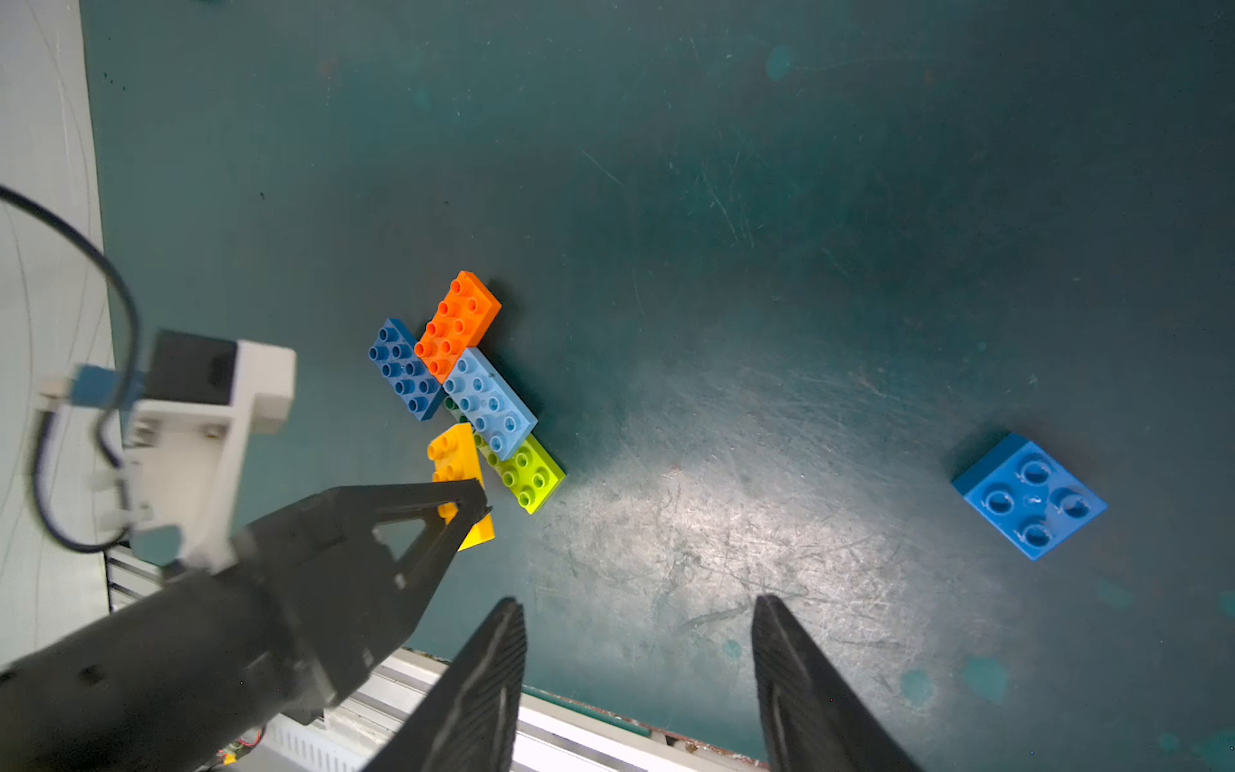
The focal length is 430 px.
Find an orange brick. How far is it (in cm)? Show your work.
Pixel: (465, 314)
Edges: (429, 370), (482, 284)
Size in pixels = √((482 - 429)² + (370 - 284)²) = 101 px
Physical size ≈ 6.5 cm
Depth = focal length · physical size / size in pixels = 430 · 6.5 / 101 = 27.7 cm
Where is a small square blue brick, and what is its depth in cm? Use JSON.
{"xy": [1026, 494], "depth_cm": 17.0}
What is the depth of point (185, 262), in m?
0.448
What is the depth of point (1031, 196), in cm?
18.2
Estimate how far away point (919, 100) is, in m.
0.195
